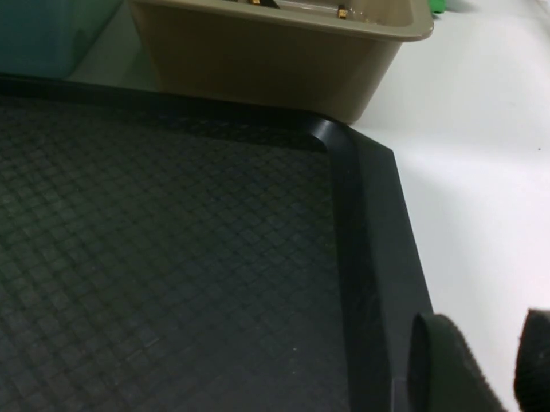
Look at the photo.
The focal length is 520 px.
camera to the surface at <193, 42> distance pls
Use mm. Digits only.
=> 366
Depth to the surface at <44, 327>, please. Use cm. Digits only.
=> 24.3
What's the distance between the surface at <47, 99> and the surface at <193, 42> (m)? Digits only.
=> 0.114
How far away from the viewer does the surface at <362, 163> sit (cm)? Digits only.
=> 33.0
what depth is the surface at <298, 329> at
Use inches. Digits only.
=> 10.2
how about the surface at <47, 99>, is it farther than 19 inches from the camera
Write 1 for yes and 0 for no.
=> 0
